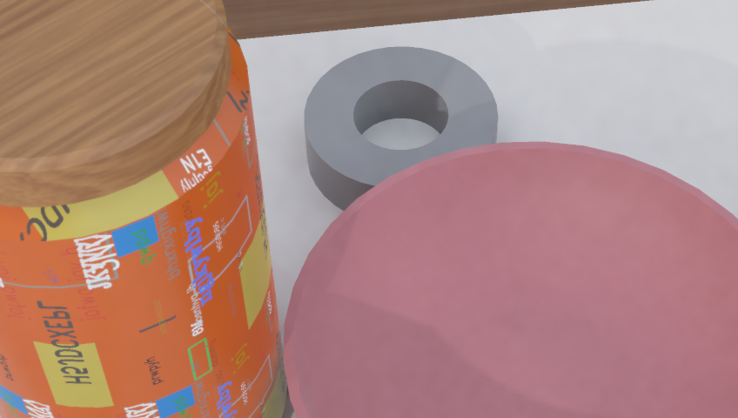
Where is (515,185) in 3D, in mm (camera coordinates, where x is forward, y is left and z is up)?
(440, -46, 7)

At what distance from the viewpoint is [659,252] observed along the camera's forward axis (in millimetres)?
431

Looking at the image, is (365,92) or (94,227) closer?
(94,227)

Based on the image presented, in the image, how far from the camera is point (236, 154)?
1.023 ft

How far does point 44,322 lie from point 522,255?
17.6 centimetres

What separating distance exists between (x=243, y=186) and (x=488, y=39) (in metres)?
0.22

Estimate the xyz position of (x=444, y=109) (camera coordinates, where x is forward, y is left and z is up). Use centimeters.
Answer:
(47.4, -2.6, 3.4)

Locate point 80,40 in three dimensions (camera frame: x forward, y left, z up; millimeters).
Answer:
(300, 62, 36)

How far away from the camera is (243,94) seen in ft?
1.03

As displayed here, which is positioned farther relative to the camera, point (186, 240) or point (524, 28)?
point (524, 28)

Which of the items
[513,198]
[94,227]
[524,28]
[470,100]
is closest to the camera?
[94,227]

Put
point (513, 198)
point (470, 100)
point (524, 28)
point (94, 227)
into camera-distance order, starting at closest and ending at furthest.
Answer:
point (94, 227), point (513, 198), point (470, 100), point (524, 28)

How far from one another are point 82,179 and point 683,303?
211 millimetres

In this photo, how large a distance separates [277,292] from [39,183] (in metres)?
0.17

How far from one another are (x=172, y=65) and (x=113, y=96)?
0.047 ft

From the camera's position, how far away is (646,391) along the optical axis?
414mm

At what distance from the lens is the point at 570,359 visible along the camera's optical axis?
16.62 inches

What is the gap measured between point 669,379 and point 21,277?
20.4 cm

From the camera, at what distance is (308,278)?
405 millimetres

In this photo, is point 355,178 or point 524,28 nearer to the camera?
point 355,178

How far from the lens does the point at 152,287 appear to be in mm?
313

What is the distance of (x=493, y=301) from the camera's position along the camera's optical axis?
0.44 m

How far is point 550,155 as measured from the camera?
0.43 m
